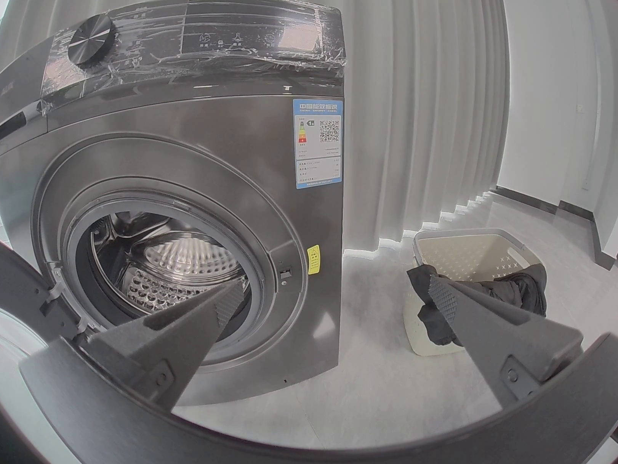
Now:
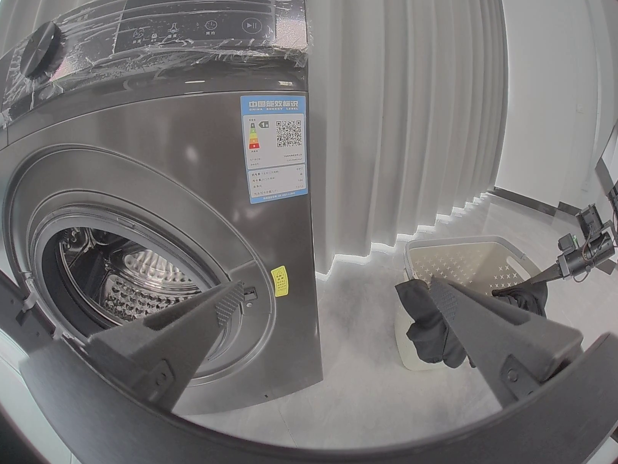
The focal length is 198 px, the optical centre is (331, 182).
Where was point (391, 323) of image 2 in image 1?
[399, 311]
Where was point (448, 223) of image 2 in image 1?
[452, 220]
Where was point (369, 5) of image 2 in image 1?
[378, 12]
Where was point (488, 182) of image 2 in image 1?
[490, 181]
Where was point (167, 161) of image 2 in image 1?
[228, 151]
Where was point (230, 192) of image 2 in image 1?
[280, 179]
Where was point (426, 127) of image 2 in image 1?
[431, 127]
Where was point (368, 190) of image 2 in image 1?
[377, 186]
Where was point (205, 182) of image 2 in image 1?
[260, 170]
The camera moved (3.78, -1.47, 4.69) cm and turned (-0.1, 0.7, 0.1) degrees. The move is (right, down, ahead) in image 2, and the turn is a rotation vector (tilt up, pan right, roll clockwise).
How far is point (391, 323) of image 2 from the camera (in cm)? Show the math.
In image 1: (399, 311)
Lens distortion: too large to triangulate
Estimated depth ≈ 61.3 cm
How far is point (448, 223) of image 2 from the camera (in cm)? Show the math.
In image 1: (452, 220)
Lens distortion: too large to triangulate
Estimated depth ≈ 127.8 cm
